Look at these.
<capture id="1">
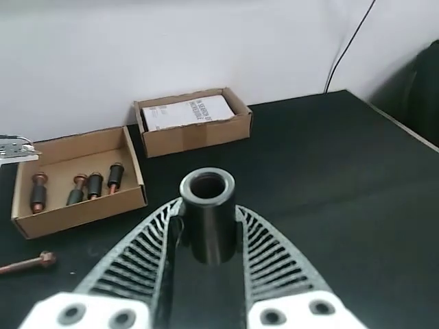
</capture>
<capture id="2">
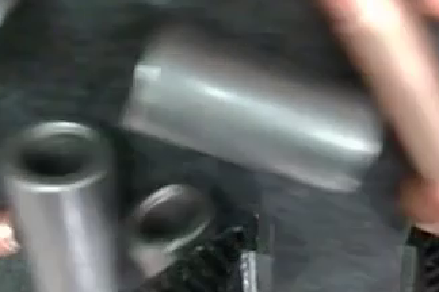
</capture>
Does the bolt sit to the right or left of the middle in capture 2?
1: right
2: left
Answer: 1
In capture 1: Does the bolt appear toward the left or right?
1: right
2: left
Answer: 2
